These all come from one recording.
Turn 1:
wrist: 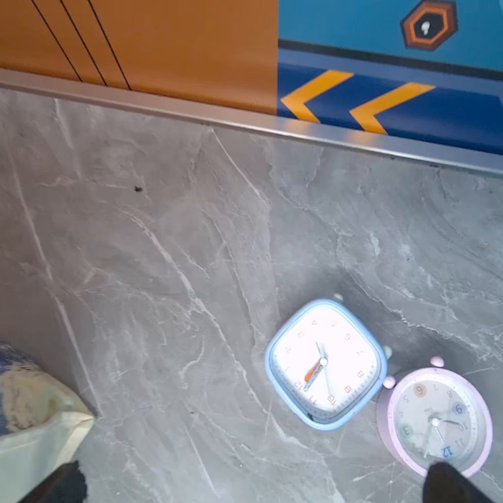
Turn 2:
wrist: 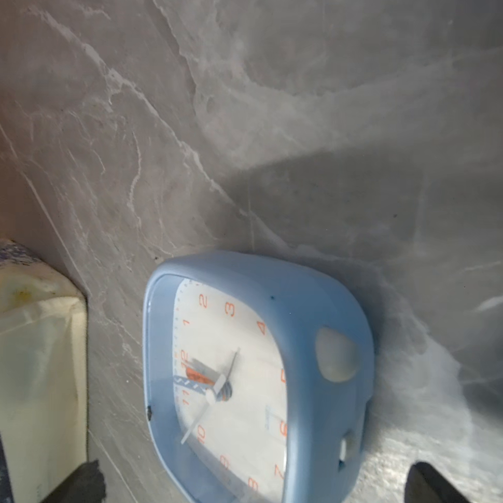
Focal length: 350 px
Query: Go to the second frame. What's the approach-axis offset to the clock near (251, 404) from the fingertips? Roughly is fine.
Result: 27 millimetres
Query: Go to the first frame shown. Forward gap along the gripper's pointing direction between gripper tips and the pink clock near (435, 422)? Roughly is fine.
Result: 152 millimetres
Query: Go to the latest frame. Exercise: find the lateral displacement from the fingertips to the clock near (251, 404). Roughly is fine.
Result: 2 millimetres to the left
